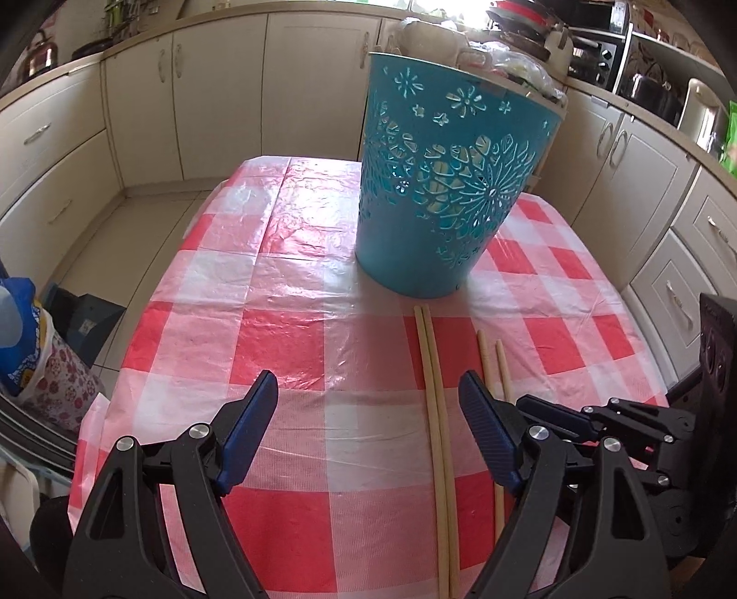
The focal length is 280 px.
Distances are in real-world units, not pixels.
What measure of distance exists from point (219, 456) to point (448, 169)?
155 mm

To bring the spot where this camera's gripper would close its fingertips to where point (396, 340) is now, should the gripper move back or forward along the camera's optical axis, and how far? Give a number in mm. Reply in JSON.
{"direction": "forward", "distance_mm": 56}

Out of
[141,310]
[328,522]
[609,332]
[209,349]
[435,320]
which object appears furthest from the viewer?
[141,310]

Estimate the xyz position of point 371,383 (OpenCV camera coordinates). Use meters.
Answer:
(0.003, 0.050, 0.163)

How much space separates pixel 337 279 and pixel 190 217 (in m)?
1.01

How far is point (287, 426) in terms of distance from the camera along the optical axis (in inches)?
5.34

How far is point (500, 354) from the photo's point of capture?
0.19 metres

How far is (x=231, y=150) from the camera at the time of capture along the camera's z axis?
90.7 cm

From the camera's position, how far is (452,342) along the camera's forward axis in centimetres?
19.2

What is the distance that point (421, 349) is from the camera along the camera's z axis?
0.601 feet

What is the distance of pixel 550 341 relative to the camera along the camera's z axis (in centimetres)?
20.6

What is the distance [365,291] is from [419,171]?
100 mm

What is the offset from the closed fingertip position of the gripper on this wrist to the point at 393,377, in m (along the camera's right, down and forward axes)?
(0.017, 0.013, 0.037)

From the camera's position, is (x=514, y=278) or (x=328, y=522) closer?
(x=328, y=522)

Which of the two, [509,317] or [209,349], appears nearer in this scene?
[209,349]

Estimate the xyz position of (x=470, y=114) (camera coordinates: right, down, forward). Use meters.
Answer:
(0.048, -0.085, 0.105)

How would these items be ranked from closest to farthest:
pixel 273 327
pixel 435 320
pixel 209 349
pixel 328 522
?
pixel 328 522 → pixel 209 349 → pixel 273 327 → pixel 435 320

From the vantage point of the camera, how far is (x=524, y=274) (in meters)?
0.26

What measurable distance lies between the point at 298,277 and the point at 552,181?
112.9 cm

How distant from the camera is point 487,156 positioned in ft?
0.40

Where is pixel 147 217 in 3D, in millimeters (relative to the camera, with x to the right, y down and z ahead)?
(-910, -338, 882)

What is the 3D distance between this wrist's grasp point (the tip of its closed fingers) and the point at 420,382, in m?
0.05

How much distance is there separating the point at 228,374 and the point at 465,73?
19.8 centimetres

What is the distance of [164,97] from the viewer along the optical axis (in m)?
0.66

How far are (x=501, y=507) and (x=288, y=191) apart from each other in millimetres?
336

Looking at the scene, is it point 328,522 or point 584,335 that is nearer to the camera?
point 328,522

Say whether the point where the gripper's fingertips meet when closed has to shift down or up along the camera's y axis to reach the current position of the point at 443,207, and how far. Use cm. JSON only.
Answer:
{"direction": "up", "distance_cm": 8.6}
